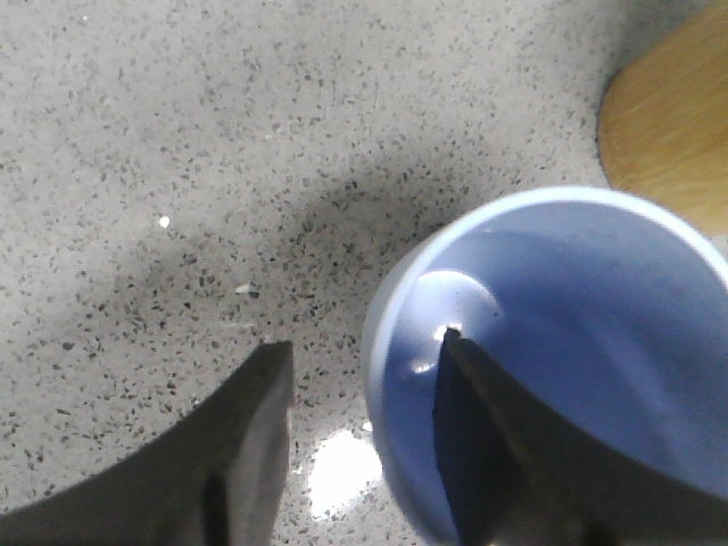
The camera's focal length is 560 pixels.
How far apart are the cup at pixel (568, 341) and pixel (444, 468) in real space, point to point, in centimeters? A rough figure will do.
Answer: My estimate is 7 cm.
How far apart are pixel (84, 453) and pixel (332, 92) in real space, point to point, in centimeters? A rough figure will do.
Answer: My estimate is 15 cm.
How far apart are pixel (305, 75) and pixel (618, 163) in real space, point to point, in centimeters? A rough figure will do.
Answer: My estimate is 12 cm.
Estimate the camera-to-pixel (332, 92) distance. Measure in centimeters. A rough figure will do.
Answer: The camera is 21 cm from pixel (332, 92).
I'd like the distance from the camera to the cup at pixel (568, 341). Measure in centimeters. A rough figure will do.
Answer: It's about 17 cm away.
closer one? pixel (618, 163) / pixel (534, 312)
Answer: Pixel (534, 312) is in front.
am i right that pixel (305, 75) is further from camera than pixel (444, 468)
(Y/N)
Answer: Y
